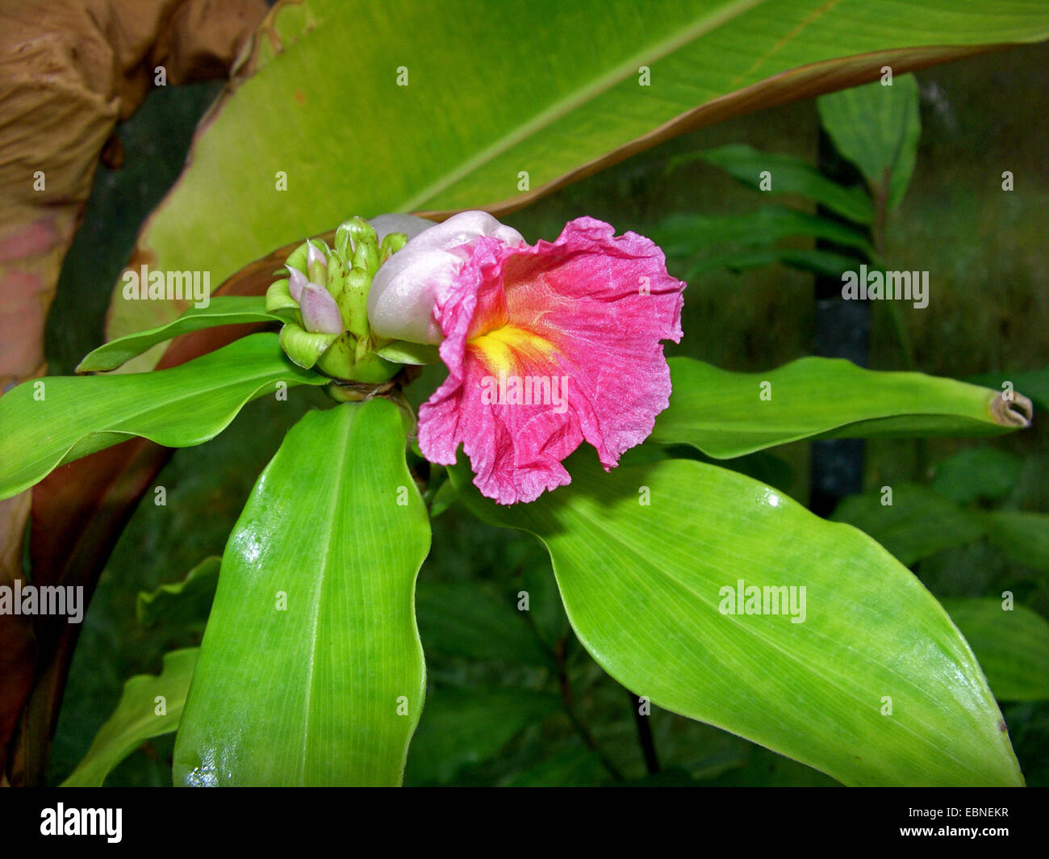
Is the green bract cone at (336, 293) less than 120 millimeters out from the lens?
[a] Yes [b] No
[b] No
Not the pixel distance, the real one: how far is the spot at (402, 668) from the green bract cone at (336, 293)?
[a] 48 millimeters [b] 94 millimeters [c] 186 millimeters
[b] 94 millimeters
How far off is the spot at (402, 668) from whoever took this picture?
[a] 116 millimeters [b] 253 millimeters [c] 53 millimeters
[b] 253 millimeters
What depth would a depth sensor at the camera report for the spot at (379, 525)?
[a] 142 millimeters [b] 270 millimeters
[b] 270 millimeters
